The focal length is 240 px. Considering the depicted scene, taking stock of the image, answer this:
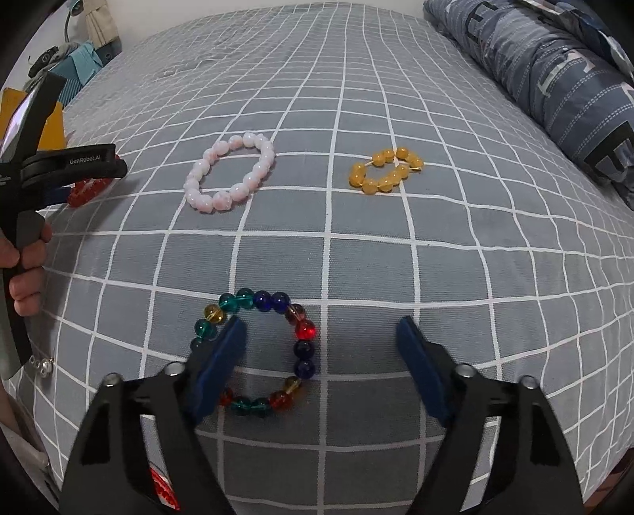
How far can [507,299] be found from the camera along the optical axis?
119 millimetres

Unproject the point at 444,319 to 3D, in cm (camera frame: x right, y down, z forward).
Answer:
(6.4, 3.2, 11.5)

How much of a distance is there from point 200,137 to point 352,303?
195 millimetres

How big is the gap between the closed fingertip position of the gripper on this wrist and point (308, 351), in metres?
0.027

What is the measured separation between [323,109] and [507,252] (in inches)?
8.03

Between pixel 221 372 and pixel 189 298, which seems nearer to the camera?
pixel 221 372

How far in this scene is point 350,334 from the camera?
112mm

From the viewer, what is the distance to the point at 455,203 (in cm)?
15.1

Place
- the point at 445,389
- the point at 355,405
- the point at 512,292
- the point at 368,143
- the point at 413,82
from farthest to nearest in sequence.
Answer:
the point at 413,82 → the point at 368,143 → the point at 512,292 → the point at 355,405 → the point at 445,389

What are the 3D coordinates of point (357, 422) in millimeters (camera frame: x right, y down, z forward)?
(15, 76, 93)

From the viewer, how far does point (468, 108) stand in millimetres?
246

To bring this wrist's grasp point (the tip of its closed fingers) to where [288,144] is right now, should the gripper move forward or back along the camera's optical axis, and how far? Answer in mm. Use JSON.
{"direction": "forward", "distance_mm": 46}

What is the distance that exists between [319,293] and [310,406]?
0.055m

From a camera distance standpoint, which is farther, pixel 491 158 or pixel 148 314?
pixel 491 158

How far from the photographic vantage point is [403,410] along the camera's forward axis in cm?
9.6

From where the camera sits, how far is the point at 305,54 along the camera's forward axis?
1.109ft

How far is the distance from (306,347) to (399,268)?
64mm

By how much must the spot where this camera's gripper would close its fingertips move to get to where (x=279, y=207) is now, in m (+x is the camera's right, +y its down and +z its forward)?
(-0.028, -0.067, 0.014)

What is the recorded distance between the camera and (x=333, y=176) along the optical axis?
0.517ft

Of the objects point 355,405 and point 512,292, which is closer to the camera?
point 355,405

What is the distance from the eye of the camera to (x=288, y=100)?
0.717 feet

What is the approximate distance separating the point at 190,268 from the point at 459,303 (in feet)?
0.493

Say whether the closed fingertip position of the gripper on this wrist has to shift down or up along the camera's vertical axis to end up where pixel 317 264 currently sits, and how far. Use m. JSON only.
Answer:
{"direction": "up", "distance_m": 0.033}

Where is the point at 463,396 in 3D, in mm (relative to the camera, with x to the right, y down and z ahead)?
(43, 43, 57)

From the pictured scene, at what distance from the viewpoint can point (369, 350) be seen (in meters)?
0.108

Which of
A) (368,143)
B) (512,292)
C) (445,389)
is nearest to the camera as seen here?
(445,389)

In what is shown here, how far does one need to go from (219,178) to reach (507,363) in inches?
8.70
